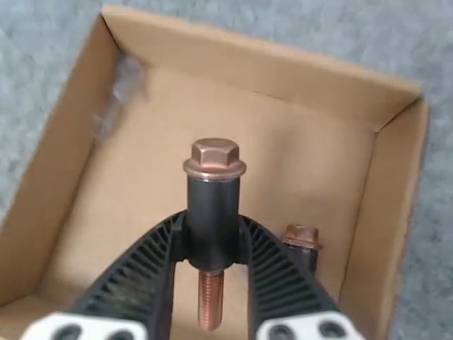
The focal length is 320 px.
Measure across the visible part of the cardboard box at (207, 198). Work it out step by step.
Real size ≈ 18.0 cm
Endpoints: (29, 167), (405, 234)
Apparent size = √((405 − 29)² + (234 − 167)²) = 382 px
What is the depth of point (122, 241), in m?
0.183
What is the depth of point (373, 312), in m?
0.136
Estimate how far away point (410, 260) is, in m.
0.169
